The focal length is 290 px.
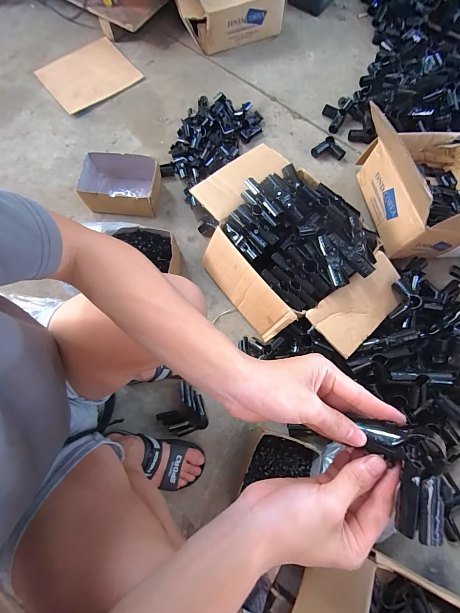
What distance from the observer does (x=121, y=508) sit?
1.193ft

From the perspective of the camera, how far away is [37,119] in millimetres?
997

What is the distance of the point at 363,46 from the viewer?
1.081 metres

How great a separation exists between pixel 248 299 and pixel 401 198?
0.478 metres

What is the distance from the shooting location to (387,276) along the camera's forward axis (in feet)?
2.325

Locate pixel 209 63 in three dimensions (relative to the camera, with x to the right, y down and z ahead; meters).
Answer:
(-0.076, -0.915, 1.072)

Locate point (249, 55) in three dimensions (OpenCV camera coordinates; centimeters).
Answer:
(7.3, -93.0, 105.8)

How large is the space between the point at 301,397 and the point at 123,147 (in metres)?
1.037

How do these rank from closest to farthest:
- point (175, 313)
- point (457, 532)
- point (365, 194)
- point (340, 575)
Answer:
point (175, 313)
point (340, 575)
point (457, 532)
point (365, 194)

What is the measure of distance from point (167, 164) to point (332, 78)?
704mm

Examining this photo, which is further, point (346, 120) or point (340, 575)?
point (346, 120)

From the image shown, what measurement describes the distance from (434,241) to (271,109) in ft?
2.307

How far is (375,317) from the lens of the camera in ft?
2.261

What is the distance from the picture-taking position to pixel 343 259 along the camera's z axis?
2.208ft

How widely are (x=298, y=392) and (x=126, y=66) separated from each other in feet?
4.426

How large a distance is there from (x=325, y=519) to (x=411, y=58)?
1441 millimetres

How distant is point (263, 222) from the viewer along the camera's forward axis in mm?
686

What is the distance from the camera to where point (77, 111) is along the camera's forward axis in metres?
0.994

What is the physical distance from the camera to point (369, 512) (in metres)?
0.244

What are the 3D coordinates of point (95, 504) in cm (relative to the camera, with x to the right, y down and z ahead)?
(-17.3, 25.6, 36.8)

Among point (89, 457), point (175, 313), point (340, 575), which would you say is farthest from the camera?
point (340, 575)

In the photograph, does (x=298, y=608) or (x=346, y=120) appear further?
(x=346, y=120)

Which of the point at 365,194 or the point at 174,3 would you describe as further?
the point at 174,3
